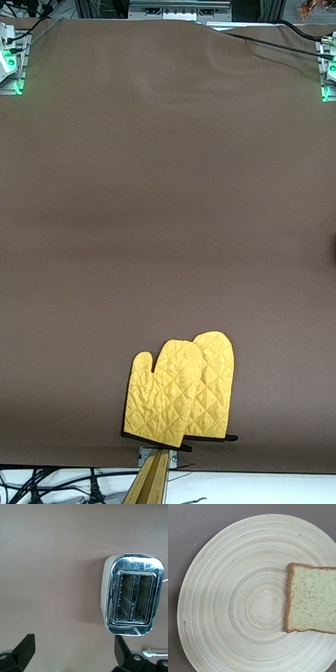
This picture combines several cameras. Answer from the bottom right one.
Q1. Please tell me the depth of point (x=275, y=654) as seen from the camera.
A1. Around 18 inches

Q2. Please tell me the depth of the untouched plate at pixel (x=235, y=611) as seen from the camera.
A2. Around 17 inches

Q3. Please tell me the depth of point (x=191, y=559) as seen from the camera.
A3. Around 16 inches

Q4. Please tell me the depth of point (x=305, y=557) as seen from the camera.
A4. Around 17 inches

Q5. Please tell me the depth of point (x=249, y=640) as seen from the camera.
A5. Around 17 inches

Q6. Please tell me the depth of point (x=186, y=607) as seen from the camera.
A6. Around 15 inches

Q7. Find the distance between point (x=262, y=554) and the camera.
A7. Around 17 inches

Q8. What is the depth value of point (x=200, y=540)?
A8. Around 16 inches

